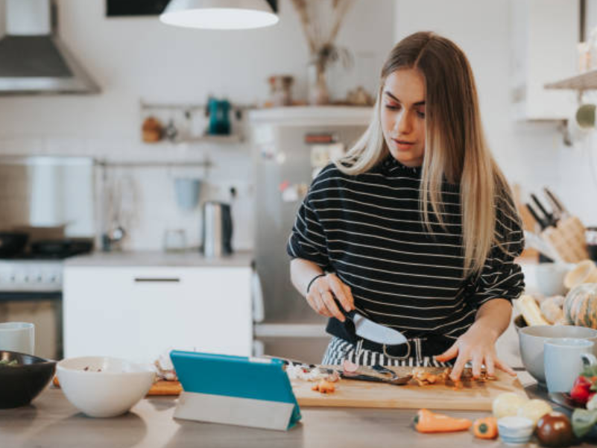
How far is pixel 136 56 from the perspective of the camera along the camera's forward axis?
4456 millimetres

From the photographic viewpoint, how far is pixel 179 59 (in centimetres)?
444

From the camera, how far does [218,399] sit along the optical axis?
4.11ft

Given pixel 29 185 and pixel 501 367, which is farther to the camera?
pixel 29 185

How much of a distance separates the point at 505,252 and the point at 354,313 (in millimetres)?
363

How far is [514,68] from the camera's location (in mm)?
3595

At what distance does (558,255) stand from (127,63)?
9.21 ft

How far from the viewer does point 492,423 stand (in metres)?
1.15

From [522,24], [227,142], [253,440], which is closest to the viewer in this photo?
[253,440]

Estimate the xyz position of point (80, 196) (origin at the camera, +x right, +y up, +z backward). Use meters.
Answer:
(-1.34, 0.17, -4.54)

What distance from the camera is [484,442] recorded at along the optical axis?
1134mm

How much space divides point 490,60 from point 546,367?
8.56 ft

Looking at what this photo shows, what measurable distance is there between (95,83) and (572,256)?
293cm

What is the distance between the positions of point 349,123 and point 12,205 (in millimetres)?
2185

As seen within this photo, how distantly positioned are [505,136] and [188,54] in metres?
1.92

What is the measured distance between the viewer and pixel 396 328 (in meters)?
1.68

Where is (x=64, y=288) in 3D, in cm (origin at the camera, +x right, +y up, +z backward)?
(-121, -33, -382)

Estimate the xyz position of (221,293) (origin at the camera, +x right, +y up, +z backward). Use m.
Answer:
(-0.39, -0.35, -3.78)

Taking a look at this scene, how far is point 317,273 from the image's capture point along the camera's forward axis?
5.56 ft

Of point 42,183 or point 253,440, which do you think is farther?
point 42,183

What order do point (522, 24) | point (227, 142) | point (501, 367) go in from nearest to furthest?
point (501, 367) → point (522, 24) → point (227, 142)

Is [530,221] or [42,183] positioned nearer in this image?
[530,221]

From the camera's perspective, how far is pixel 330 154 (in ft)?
12.6
